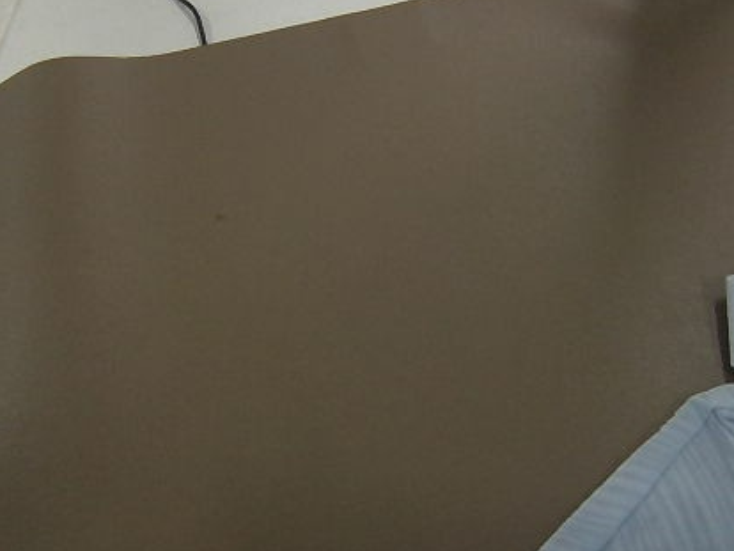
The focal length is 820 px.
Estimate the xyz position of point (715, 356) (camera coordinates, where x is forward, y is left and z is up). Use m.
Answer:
(0.308, -0.132, -0.031)

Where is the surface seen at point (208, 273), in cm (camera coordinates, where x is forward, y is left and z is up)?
(35.5, 6.8, 0.1)

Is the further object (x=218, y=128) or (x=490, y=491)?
(x=218, y=128)

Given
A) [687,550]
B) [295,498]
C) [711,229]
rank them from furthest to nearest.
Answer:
[711,229], [295,498], [687,550]

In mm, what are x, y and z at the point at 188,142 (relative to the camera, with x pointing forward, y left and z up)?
(399, 85, 64)

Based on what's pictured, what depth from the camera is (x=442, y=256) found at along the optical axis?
0.346m

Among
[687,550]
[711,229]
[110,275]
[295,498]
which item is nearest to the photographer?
[687,550]

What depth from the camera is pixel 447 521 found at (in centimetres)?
28.4

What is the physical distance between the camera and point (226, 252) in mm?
360

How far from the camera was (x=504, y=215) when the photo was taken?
35.4 cm

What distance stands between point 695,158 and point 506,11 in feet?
0.428

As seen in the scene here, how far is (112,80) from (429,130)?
0.548 feet

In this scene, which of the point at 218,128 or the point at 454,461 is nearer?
the point at 454,461

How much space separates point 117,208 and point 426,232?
0.142 metres

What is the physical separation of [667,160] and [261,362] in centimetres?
19.7

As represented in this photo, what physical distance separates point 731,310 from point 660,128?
100 millimetres

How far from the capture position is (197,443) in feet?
1.023

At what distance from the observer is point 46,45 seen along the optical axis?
61.2cm

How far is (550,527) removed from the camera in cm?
28.0

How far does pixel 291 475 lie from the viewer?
0.301 meters

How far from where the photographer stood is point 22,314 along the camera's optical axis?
1.159 ft

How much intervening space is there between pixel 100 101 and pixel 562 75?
23.0cm

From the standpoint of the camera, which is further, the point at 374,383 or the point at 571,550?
the point at 374,383
